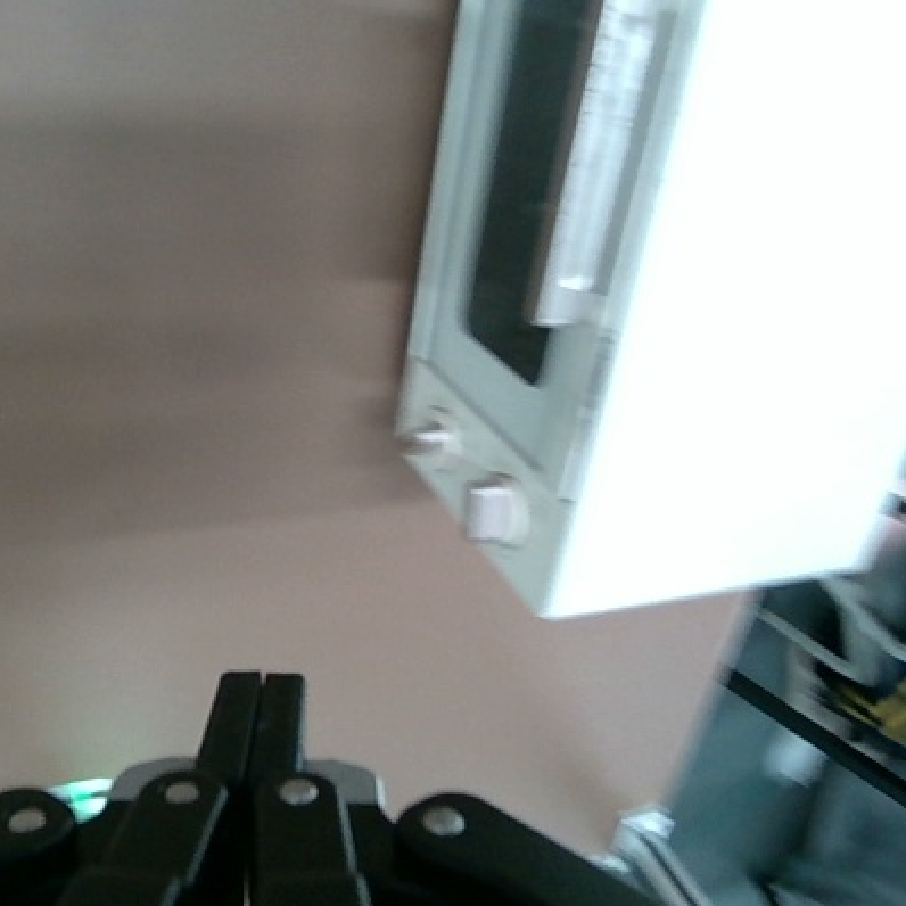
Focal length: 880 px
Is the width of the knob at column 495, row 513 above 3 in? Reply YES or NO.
NO
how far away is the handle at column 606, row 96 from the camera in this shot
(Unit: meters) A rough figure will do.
Approx. 0.31 m
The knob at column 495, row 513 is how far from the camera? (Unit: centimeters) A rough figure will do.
Approx. 43 cm
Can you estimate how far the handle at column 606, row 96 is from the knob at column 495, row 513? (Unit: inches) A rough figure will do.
Approx. 8 in
